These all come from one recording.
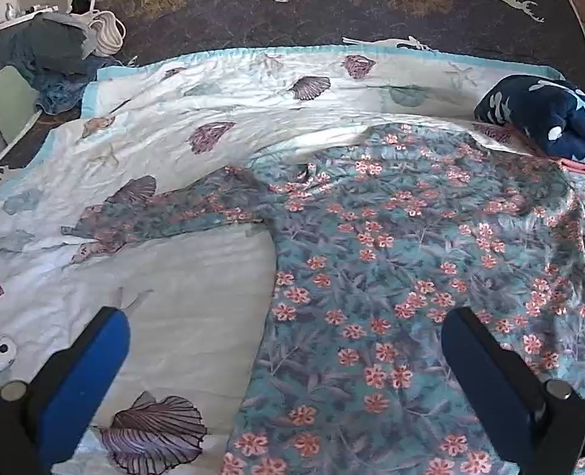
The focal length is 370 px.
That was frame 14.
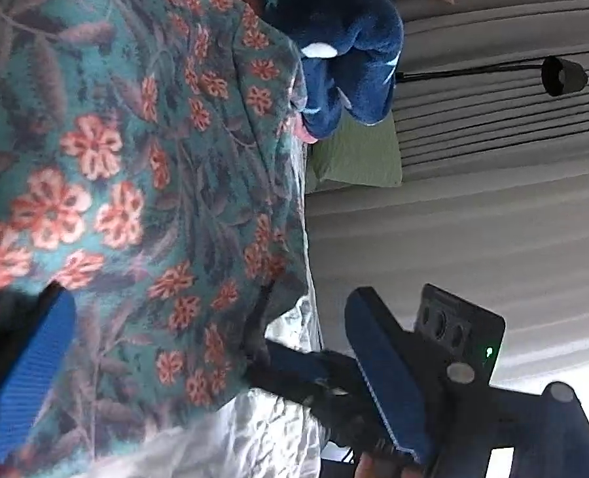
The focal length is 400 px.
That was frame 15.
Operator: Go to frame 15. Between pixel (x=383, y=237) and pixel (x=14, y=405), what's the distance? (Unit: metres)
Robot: roughly 1.316 meters
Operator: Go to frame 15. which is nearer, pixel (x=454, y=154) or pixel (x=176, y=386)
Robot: pixel (x=176, y=386)
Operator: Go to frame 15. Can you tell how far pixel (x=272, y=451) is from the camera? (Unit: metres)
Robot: roughly 0.265 meters
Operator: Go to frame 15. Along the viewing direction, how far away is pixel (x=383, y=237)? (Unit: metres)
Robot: roughly 1.328 meters
